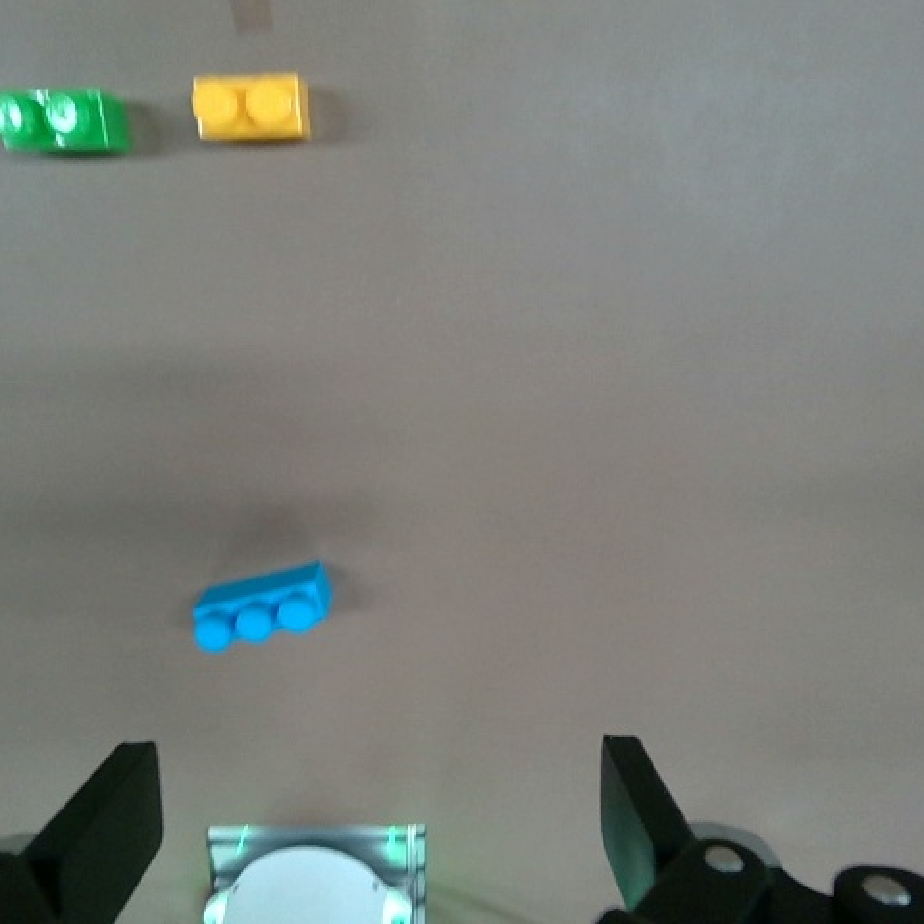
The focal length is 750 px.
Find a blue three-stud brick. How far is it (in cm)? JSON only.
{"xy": [260, 605], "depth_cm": 54.0}
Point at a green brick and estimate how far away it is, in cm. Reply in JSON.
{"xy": [56, 120], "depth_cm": 42.7}
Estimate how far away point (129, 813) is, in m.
0.136
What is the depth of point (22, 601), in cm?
58.3
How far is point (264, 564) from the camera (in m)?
0.577
